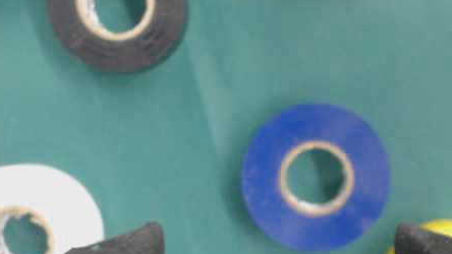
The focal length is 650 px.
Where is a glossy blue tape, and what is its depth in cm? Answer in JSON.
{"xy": [317, 176], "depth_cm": 34.3}
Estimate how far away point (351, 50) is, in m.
0.335
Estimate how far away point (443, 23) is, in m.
0.333
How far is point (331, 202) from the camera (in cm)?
33.5
